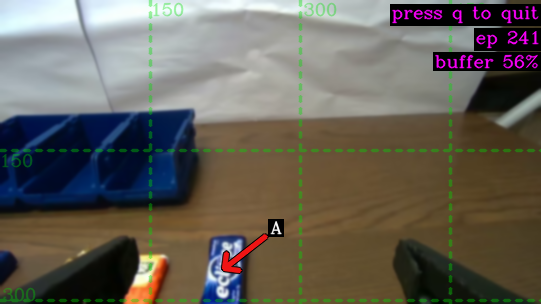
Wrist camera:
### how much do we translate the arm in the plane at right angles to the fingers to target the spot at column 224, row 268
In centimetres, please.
4.5 to the left and 14.7 down

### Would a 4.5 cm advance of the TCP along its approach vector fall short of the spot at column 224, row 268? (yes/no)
yes

